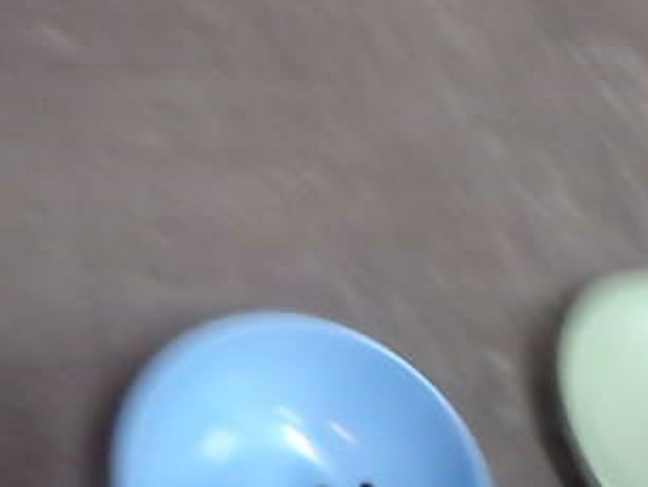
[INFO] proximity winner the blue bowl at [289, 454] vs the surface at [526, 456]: the blue bowl at [289, 454]
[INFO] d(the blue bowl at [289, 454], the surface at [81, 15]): 27.4 centimeters
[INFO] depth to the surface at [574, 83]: 67.8 centimeters
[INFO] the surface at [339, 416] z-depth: 38.2 centimeters
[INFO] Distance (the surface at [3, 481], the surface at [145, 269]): 11.8 centimeters
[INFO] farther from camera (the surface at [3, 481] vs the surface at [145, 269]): the surface at [145, 269]
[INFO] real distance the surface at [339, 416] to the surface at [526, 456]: 11.0 centimeters
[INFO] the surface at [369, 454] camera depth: 37.9 centimeters
